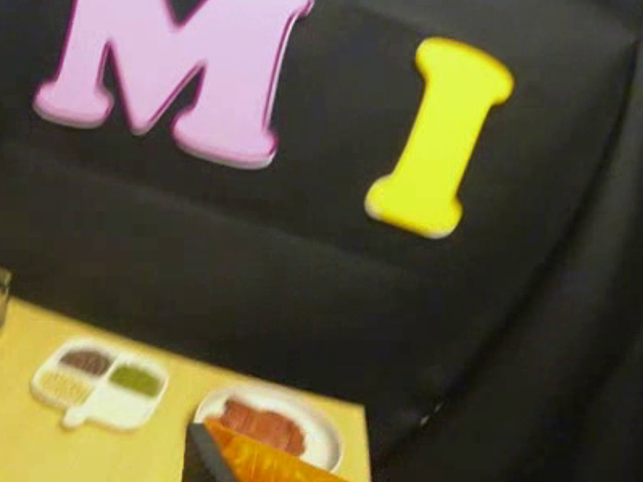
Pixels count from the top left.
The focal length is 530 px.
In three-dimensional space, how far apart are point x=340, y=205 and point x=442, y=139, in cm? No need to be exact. 19 cm.
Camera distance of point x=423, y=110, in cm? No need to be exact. 73 cm.
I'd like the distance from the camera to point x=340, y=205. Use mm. 752 mm.
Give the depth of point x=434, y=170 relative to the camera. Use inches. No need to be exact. 30 in.
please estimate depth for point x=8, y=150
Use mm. 663 mm.
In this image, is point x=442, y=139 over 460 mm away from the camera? Yes.
